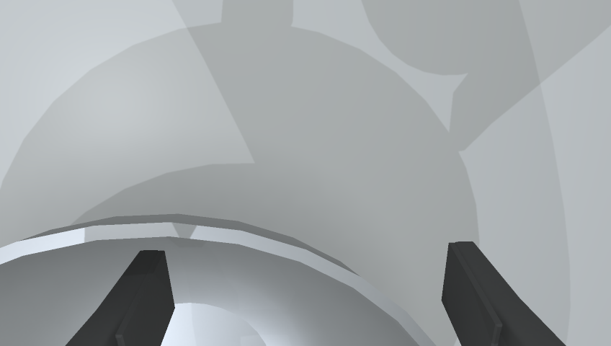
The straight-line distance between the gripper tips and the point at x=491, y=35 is 114 mm.
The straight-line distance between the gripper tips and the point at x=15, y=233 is 104 mm.
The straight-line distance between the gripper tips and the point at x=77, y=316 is 86 mm.
